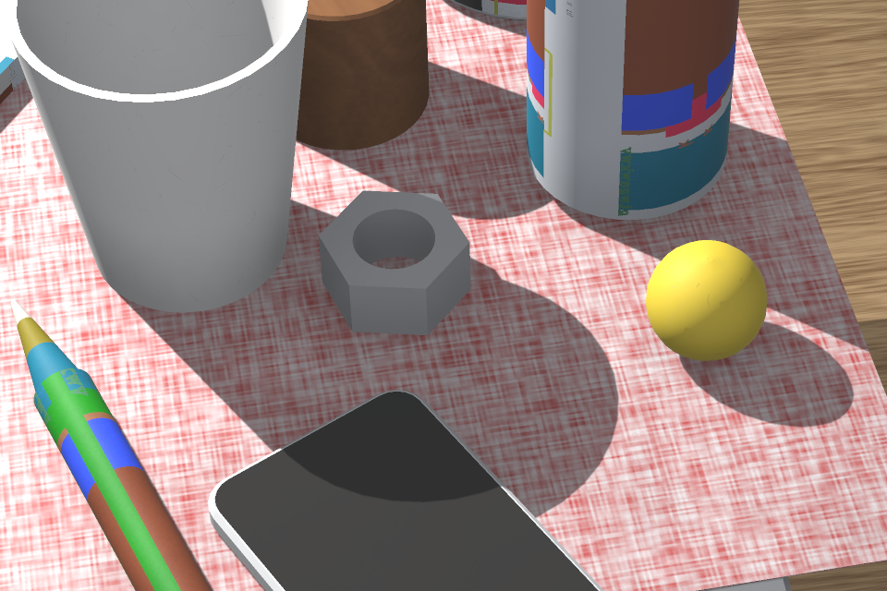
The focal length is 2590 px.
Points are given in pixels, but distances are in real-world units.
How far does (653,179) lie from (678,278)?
0.050m

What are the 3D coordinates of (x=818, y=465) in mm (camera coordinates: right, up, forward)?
(104, -47, 723)

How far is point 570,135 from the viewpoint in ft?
2.504

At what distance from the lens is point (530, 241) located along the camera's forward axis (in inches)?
30.86

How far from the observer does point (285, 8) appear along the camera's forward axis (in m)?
0.737

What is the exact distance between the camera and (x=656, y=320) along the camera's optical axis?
736 mm

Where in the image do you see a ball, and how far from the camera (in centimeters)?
[706, 300], 72.5 centimeters

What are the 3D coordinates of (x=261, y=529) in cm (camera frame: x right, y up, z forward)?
(-4.9, -6.3, 70.2)

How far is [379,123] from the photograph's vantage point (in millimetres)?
806

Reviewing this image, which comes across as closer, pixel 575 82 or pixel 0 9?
pixel 575 82

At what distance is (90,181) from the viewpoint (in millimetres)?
727

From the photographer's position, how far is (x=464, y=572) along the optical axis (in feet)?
2.266

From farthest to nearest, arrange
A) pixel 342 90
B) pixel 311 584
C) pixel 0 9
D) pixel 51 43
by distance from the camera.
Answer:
pixel 0 9, pixel 342 90, pixel 51 43, pixel 311 584

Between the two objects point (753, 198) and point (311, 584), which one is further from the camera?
point (753, 198)

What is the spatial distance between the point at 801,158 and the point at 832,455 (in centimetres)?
112.3

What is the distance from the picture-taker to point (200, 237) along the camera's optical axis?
73.9 centimetres

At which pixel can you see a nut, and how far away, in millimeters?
(389,236), 774 millimeters

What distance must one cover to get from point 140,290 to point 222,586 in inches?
4.18

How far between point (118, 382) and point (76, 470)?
0.044 m
